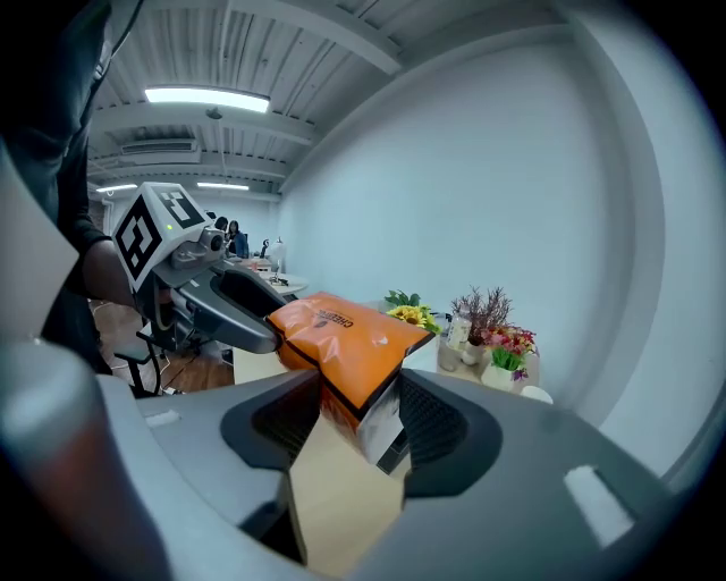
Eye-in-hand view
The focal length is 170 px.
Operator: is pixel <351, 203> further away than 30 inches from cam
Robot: Yes.
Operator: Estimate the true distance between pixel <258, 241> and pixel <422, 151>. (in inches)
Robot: 191.4 inches.
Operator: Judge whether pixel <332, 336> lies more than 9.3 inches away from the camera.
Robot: No.
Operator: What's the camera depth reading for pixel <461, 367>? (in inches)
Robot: 20.3 inches.
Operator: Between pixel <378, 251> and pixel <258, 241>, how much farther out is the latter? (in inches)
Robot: 118.9 inches.
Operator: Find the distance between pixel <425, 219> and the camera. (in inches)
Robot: 39.9 inches.
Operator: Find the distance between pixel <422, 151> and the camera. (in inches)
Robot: 37.1 inches.
